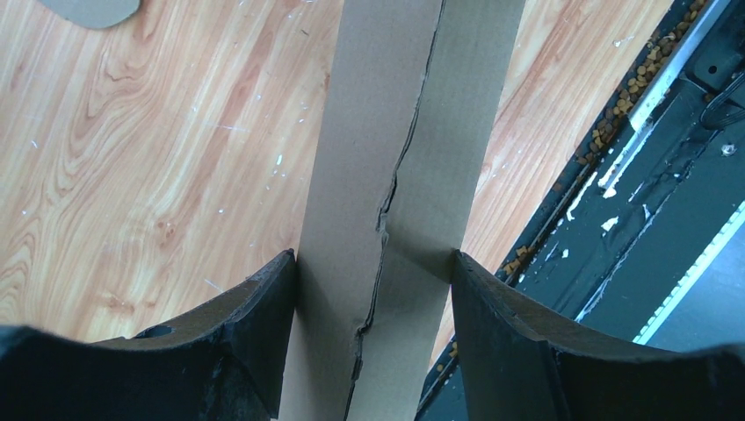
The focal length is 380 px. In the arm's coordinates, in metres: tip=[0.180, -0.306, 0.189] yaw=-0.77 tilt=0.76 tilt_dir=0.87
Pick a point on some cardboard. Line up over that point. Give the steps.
Cardboard: at (423, 48)
Where the gripper would land: (375, 258)
Offset right in the image ≈ 0.015 m
Offset up in the image ≈ 0.069 m
Image right, in the arm's axes = (cos(yaw), sin(yaw)) = (cos(-0.77), sin(-0.77)) = (0.718, -0.696)
Image up, in the arm's axes = (-sin(yaw), cos(yaw)) = (0.696, 0.718)
Move = offset right × image right + offset up × image up = 0.015 × (0.718, -0.696) + 0.069 × (0.696, 0.718) = (0.059, 0.039) m
Goal = tip + move = (0.180, -0.306) + (0.059, 0.039) = (0.239, -0.267) m
Distance to move = √(0.059² + 0.039²) = 0.071 m
Lined up before the move (within 0.02 m)? 0.071 ≥ 0.02, so no
